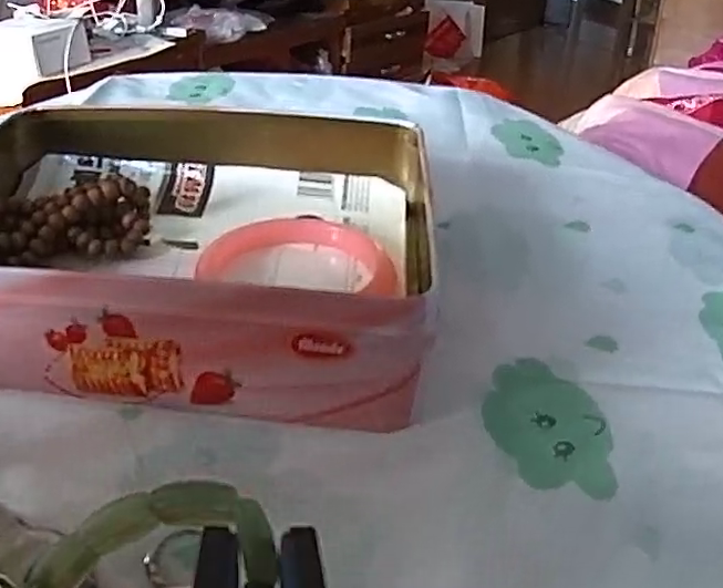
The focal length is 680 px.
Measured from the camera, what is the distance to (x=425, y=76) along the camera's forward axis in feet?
7.342

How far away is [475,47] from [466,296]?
2.793 meters

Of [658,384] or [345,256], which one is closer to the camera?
[658,384]

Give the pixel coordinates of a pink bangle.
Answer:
(297, 262)

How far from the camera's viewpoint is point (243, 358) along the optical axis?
0.193 m

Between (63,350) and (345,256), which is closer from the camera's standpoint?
(63,350)

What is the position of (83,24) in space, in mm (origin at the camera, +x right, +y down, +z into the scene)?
(-471, -494, 1072)

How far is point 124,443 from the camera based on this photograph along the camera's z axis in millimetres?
190

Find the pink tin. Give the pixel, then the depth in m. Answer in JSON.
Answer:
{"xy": [158, 350], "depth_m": 0.193}

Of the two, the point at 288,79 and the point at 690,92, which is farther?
the point at 690,92

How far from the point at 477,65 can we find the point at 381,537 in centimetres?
282.0

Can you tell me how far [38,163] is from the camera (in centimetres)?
31.4

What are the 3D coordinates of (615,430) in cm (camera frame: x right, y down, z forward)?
(8.6, 4.3, 21.3)

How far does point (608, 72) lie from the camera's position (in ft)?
10.534

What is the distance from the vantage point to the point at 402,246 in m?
0.291

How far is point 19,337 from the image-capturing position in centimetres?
19.2

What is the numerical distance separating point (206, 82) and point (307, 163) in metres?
0.165

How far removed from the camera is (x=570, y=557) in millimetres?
171

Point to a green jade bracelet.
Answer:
(150, 512)

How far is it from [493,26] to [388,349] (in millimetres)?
3378
